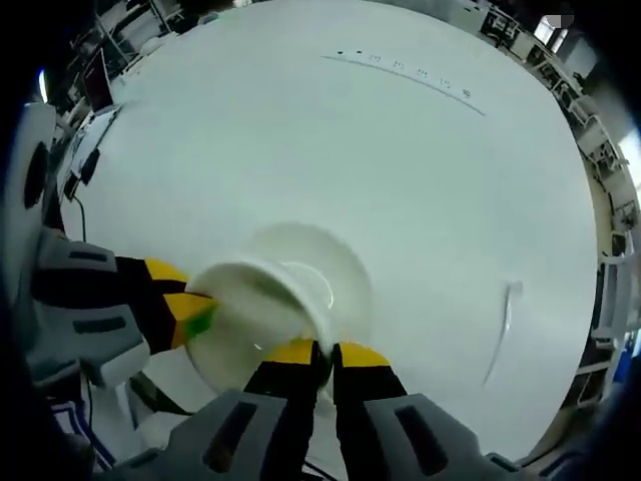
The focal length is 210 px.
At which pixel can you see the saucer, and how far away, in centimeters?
(336, 266), 19.3 centimeters

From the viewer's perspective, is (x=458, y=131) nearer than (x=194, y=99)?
Yes

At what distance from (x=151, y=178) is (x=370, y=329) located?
356 mm

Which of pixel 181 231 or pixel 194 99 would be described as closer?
pixel 181 231

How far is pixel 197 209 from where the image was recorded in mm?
213

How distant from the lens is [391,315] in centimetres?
18.1

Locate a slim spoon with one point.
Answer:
(507, 315)

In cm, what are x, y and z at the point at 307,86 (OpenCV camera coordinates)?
(-2.5, -22.4, 24.4)

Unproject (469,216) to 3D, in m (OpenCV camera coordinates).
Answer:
(0.160, -0.028, 0.196)

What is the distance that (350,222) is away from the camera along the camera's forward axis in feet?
0.66

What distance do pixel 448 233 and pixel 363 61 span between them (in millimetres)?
309

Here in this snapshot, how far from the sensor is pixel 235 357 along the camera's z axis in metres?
0.13

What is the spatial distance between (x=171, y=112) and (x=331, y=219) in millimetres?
373

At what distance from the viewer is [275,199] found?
0.21 meters

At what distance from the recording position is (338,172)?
0.21 meters

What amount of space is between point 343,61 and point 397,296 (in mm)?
362

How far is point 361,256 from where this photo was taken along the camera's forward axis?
194mm

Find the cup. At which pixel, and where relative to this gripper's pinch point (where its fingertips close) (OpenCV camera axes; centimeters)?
[250,321], offset (-6.4, 0.0, 0.7)

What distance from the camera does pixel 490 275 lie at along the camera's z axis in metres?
0.18

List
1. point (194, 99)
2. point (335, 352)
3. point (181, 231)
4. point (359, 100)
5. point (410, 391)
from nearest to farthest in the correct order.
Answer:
point (335, 352) < point (410, 391) < point (181, 231) < point (359, 100) < point (194, 99)
